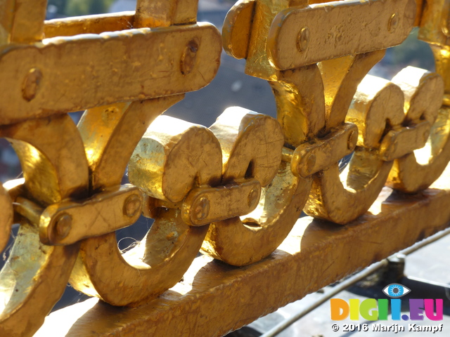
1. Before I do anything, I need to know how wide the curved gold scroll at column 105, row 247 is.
It's about 7.5 cm across.
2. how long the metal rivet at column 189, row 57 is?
Best guess, 2.2 cm.
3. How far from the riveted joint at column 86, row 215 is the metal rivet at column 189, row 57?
11.4 cm or so.
